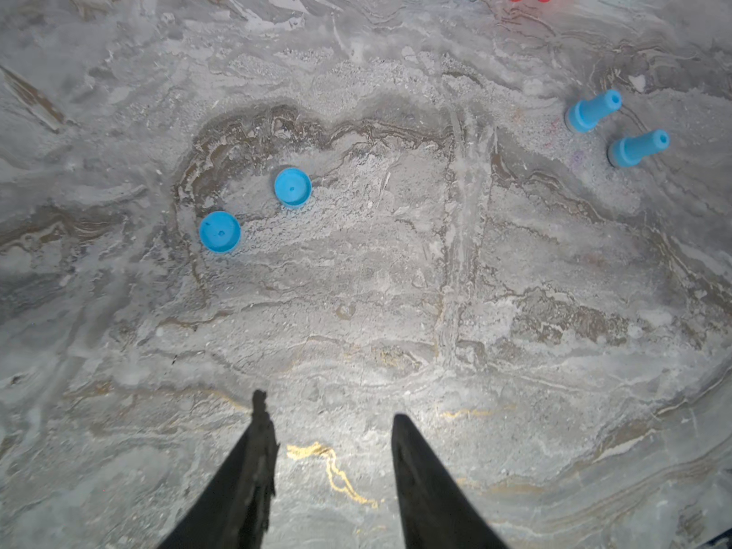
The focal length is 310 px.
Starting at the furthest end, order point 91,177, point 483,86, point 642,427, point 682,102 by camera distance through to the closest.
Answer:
point 682,102 > point 642,427 > point 483,86 > point 91,177

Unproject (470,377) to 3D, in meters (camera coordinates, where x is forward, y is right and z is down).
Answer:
(0.253, 0.079, 0.074)

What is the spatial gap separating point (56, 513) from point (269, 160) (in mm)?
239

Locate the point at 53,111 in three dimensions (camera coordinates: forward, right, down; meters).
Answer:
(0.173, -0.203, -0.099)

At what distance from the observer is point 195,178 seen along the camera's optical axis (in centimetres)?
19.8

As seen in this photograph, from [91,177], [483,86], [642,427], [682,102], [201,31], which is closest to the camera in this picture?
[91,177]

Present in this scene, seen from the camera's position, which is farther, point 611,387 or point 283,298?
point 611,387

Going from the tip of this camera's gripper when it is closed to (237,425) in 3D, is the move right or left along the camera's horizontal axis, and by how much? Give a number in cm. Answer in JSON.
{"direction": "left", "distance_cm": 7.4}

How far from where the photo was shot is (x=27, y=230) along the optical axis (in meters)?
0.166

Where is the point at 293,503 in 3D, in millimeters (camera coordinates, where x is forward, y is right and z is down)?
(207, -49, 141)

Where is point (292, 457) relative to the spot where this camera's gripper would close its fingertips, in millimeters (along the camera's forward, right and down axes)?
(111, -40, 69)

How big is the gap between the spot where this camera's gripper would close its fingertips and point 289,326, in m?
0.124

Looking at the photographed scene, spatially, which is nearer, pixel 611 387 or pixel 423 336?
pixel 423 336

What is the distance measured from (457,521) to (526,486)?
0.812ft

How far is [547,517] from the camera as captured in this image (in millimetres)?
266

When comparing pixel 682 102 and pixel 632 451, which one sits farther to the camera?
pixel 682 102

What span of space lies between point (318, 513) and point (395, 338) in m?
0.121

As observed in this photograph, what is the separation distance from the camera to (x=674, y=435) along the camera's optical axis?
310mm

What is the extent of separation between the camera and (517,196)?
0.278 m

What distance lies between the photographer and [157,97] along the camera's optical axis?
19.3cm

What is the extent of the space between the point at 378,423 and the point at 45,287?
0.757 feet

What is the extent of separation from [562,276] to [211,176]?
0.295 m

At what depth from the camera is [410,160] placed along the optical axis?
0.817 feet

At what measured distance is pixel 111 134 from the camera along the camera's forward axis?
0.601ft

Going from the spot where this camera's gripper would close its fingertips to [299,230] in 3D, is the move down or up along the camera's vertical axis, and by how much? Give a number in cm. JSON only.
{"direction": "up", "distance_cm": 7.6}

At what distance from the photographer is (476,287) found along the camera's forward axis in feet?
0.852

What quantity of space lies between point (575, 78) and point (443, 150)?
163 mm
